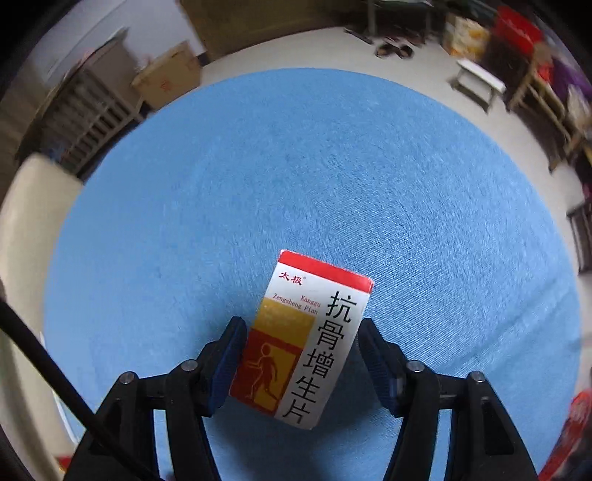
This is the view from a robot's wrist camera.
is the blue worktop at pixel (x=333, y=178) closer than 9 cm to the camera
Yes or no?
no
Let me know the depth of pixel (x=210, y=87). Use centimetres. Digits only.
24.0
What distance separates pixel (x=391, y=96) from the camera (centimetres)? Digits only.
18.1
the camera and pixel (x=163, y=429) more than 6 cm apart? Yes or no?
yes
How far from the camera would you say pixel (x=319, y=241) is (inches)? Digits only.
6.3
